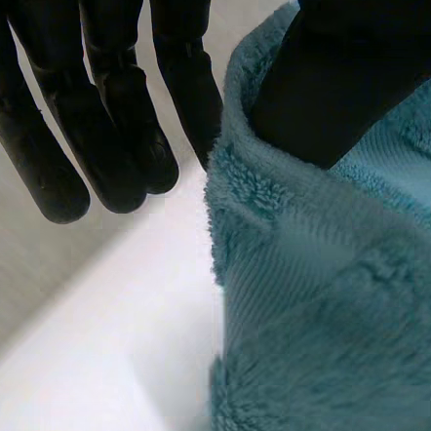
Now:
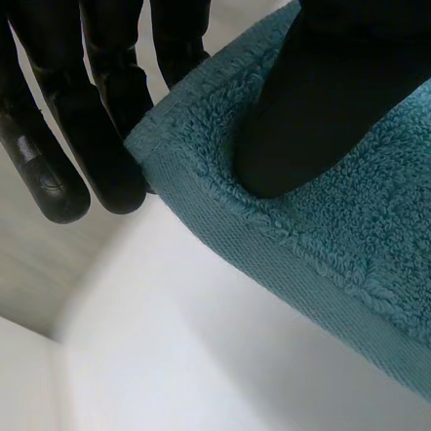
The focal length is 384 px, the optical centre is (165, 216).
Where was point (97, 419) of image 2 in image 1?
out of view
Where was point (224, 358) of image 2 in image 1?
out of view
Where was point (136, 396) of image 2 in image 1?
out of view
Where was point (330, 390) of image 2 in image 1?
out of view
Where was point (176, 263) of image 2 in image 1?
[97, 367]
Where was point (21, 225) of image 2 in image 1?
out of view
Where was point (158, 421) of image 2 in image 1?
out of view
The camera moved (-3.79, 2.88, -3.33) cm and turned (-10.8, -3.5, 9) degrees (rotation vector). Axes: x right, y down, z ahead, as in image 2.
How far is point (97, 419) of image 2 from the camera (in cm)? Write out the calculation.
Same point in image 1: out of view, so can't triangulate
Estimated depth ≈ 38.9 cm
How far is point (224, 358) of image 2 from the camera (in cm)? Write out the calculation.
Same point in image 1: out of view, so can't triangulate
Estimated depth ≈ 29.8 cm
